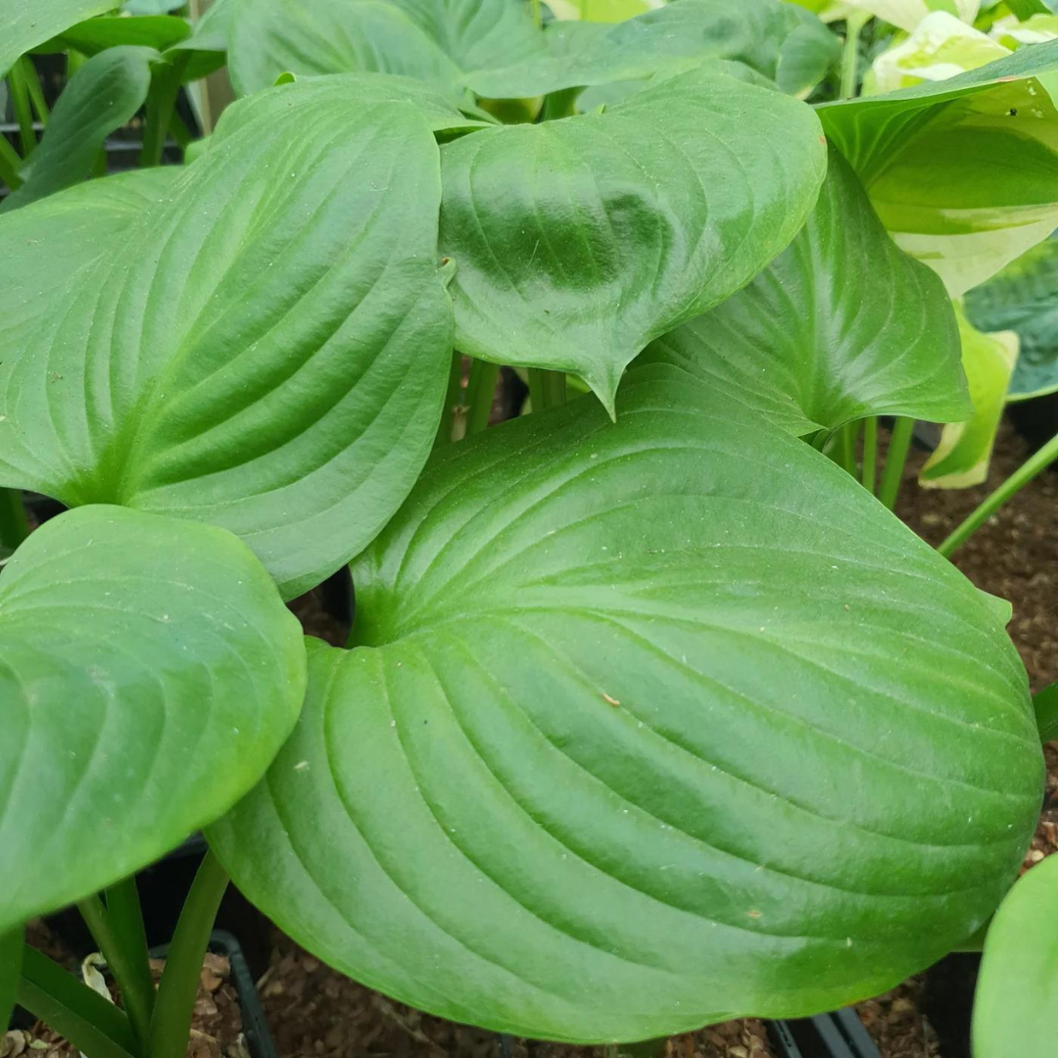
**what's the real distance the large green leaf at <647, 736> to the point at <251, 298>**
About 16.1cm apart.

**The point at <251, 298> is how far from the camera?**
38.4cm from the camera.

**How far does the point at <12, 686> sit from the point at <681, 447>?**
Straight line: 18.7cm.

**Give me the depth of the large green leaf at <647, 736>.**
Approximately 33.8cm.

**Depth estimate for the point at <681, 447>, please.**
I'd estimate 39.2cm.

**Is it the case that the point at <12, 686> is closer to the camera than the point at <905, 300>?**
yes

